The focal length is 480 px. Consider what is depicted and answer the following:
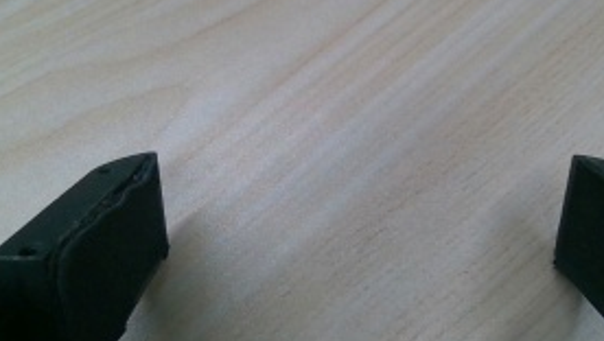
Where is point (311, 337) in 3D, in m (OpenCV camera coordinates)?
(0.002, 0.033, 0.096)

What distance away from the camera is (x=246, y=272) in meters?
0.10

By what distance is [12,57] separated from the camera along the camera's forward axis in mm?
129

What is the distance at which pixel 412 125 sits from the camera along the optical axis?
11.5 centimetres

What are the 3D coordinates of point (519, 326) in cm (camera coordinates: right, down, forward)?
(4.4, 3.2, 9.5)

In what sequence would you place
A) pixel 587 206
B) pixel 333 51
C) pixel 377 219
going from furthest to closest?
pixel 333 51
pixel 377 219
pixel 587 206

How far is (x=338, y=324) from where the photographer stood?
96 millimetres

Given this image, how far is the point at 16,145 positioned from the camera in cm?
11.7

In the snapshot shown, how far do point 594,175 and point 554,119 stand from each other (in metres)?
0.04

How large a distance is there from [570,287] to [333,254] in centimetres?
5.0

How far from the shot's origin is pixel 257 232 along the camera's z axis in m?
0.10

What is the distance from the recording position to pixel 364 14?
13.1cm

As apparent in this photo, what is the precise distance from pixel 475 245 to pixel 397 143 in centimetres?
3.0

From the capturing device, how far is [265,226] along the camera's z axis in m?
0.11

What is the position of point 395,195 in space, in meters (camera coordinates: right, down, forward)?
(0.021, 0.006, 0.108)

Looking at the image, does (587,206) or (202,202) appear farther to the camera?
(202,202)

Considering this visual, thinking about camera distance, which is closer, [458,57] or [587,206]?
[587,206]

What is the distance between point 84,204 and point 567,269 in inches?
3.57

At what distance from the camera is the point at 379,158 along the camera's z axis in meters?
0.11

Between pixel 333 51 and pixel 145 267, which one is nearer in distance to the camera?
pixel 145 267

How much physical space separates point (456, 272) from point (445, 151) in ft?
0.09

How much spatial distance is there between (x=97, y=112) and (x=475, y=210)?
0.09m

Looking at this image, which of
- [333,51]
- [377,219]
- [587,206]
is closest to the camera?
[587,206]
